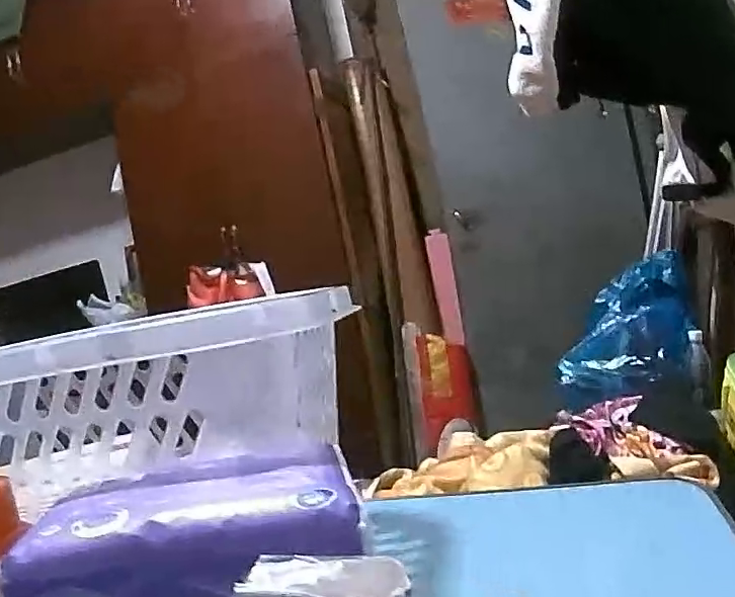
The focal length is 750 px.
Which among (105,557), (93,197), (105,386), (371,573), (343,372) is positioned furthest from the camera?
(93,197)

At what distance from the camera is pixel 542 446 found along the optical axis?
1237 millimetres

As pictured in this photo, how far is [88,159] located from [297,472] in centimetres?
331.9

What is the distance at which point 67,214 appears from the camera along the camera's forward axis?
3301 millimetres

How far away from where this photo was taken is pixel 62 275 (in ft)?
10.05

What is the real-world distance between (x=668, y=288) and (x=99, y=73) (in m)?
2.15

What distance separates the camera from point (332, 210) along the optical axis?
8.421ft

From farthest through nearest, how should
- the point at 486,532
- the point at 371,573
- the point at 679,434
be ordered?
the point at 679,434 > the point at 486,532 > the point at 371,573

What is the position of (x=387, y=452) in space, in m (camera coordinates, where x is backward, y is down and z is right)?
(-2.631, 0.540, 0.073)

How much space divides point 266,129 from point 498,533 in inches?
93.48

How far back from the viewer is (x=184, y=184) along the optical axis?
266.7cm

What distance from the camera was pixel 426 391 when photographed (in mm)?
2694

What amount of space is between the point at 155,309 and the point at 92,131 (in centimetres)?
92.4

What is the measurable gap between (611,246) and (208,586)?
267.2cm

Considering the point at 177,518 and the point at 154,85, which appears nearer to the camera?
the point at 177,518

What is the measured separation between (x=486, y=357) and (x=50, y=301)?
1832 millimetres

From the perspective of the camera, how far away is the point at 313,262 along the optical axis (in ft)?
8.49

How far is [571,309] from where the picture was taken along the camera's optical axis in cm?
272.2

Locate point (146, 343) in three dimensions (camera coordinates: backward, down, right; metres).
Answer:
(-0.303, 0.017, -0.091)

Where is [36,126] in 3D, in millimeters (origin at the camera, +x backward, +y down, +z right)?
(-2815, -740, -1301)

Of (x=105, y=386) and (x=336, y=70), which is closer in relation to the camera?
(x=105, y=386)

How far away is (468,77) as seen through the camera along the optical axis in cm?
273.4
